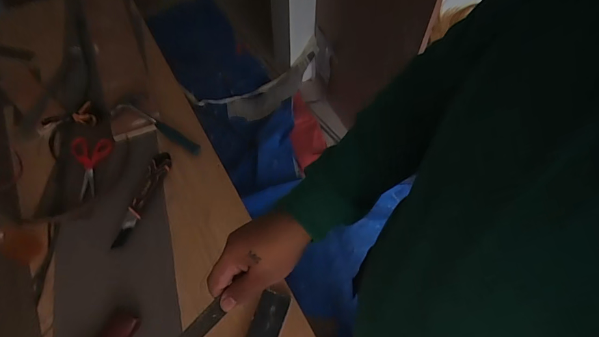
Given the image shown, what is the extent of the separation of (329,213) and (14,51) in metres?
1.157

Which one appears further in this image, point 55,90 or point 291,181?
point 291,181

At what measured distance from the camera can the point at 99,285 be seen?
74.7 cm

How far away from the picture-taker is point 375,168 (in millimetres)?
432

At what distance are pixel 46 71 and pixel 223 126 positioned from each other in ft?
2.187

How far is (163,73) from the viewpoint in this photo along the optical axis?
3.605ft

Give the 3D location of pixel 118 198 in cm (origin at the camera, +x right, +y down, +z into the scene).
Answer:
(-39.6, 6.5, 83.8)

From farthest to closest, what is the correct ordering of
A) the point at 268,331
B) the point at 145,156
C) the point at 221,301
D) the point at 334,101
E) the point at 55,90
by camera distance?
the point at 334,101 > the point at 55,90 > the point at 145,156 > the point at 268,331 > the point at 221,301

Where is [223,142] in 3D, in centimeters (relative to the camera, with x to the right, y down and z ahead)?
(-30.9, -10.7, 155.1)

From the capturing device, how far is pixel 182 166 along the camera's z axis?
2.935 feet

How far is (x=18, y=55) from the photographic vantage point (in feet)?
3.636

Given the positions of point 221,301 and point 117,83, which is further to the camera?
point 117,83

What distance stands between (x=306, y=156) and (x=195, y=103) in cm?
66.7

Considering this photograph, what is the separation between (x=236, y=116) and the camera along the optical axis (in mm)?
1728

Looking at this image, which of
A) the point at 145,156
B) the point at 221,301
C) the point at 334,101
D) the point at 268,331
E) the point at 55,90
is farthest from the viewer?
the point at 334,101

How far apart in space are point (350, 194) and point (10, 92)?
1049mm

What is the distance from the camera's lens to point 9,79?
1.023 meters

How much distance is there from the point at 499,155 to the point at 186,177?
66.9cm

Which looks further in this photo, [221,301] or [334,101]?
[334,101]

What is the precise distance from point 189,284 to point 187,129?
0.383m

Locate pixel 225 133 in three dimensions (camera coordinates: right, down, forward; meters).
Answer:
(-0.302, -0.142, 1.569)

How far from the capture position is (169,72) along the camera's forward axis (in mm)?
1126

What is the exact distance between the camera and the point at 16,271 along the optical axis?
0.797m
